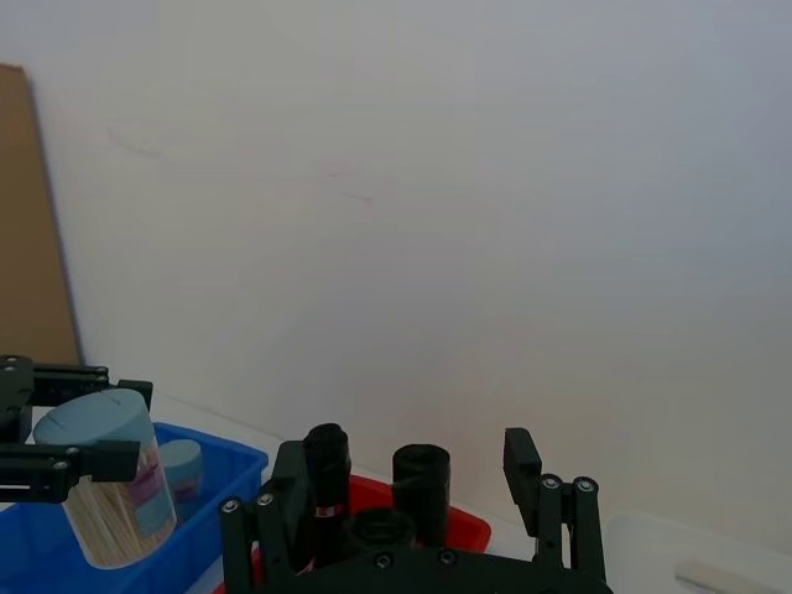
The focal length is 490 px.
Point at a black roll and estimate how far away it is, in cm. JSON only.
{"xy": [422, 467], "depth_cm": 37.9}
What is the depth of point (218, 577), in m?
0.468
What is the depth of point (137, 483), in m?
0.244
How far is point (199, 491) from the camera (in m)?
0.526
